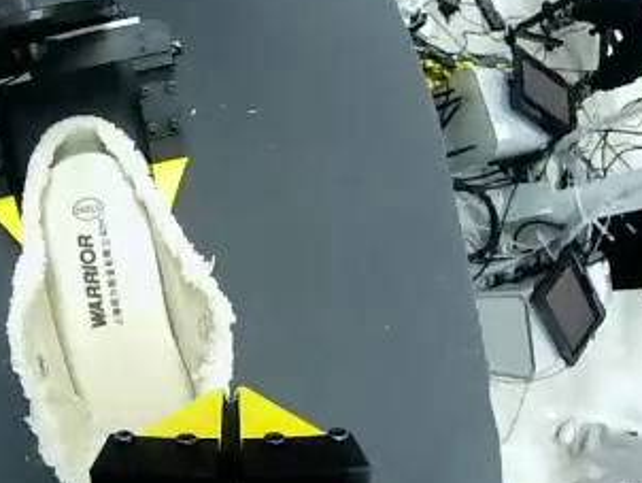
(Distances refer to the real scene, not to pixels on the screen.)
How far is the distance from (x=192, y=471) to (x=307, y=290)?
21.2 cm

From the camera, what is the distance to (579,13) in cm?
152.2

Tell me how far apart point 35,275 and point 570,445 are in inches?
77.26

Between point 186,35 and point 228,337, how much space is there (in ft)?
0.71

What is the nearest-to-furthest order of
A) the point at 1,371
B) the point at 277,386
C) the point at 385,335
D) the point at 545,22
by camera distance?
the point at 1,371 < the point at 277,386 < the point at 385,335 < the point at 545,22

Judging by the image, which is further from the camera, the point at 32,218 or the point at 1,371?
the point at 1,371

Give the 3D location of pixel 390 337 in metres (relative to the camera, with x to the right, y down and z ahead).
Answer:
(0.050, 0.067, 0.312)

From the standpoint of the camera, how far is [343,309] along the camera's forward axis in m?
0.30

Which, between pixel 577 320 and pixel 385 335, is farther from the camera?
pixel 577 320

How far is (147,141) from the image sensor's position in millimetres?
222

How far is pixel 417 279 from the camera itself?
1.071 ft

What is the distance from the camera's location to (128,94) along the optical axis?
25.5 centimetres

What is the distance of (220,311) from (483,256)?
1.10 meters

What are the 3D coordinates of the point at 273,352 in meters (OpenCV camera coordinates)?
(-0.029, 0.069, 0.276)

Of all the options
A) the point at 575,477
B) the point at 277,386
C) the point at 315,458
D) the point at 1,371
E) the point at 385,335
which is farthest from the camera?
the point at 575,477

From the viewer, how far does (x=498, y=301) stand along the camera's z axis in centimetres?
104.2

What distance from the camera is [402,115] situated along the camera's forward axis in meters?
0.34

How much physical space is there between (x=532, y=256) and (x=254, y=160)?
107.4 cm

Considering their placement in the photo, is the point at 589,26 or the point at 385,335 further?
the point at 589,26

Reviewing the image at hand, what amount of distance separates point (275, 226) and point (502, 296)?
896mm

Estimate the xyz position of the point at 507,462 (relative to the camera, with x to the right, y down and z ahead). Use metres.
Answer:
(0.688, 0.764, 1.353)

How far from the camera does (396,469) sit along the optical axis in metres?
0.30

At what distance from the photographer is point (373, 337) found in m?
0.31
